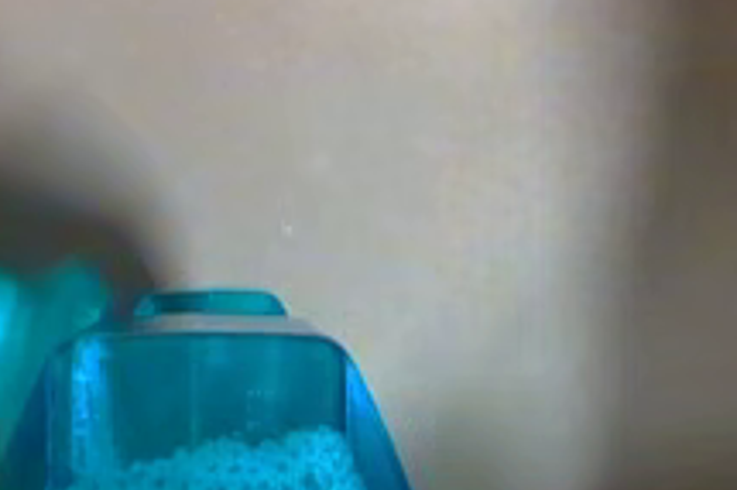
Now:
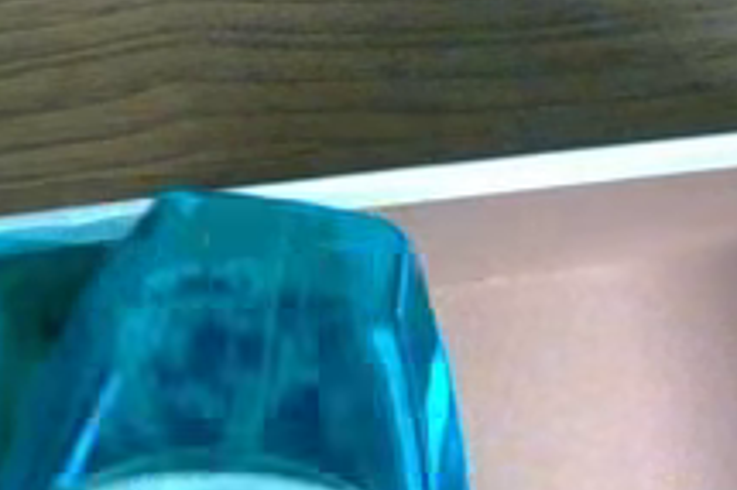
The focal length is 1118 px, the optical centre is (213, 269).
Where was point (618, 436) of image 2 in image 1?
[490, 18]
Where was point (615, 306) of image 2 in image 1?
out of view
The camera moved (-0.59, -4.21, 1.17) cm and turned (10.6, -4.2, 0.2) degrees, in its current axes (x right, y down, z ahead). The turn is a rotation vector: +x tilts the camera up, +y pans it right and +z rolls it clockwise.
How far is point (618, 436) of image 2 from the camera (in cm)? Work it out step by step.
In image 1: (490, 18)
Lens distortion: small
Without the rotation = (490, 18) rotated by (-10.6, 4.2, -0.2) degrees = (571, 225)
Shift in y = 225 - 436 = -211 px
Pixels from centre = 225 - 269 = -44 px
Depth = (focal length × move down - pixels from centre × move ahead) / shift = (1118 × (-4.21) - (-44) × 1.17) / (-211) = (-4706.78 - (-51.48)) / (-211) = -4655.3 / (-211) = 22.1 cm
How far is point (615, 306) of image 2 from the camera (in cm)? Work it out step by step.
In image 1: out of view, so can't triangulate
Depth by eye ≈ 22.2 cm
